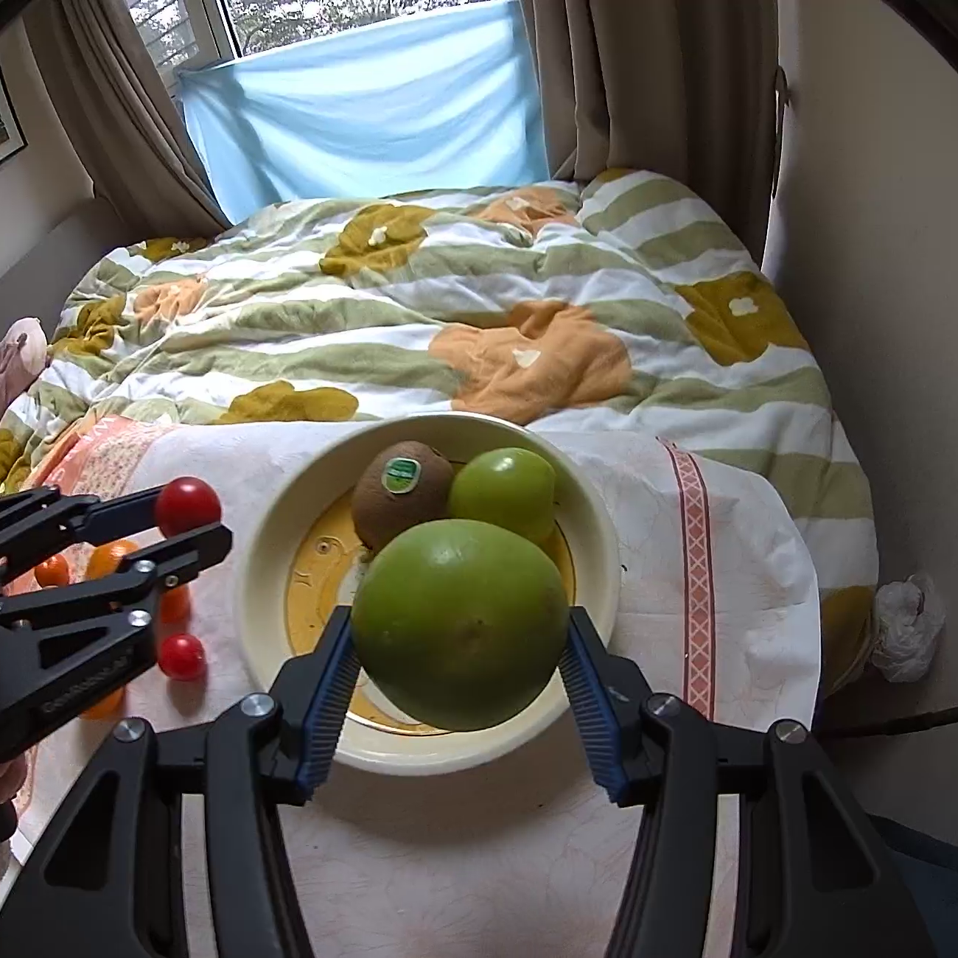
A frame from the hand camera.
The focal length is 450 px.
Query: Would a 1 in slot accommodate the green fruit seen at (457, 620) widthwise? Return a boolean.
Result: false
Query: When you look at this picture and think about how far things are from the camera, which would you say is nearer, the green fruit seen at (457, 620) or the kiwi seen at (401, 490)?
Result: the green fruit
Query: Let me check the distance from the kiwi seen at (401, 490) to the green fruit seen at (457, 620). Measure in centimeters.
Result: 15.0 cm
